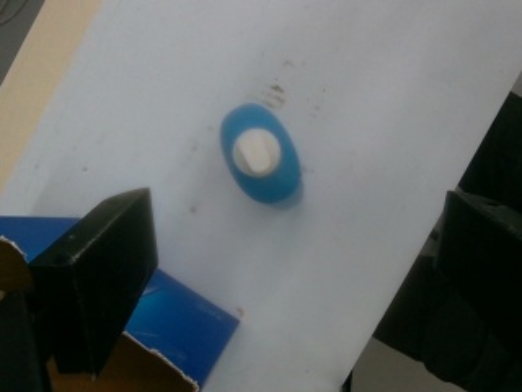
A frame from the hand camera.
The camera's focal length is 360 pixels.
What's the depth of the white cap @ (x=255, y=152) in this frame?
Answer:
0.233 metres
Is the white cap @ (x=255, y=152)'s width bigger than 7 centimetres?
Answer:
No
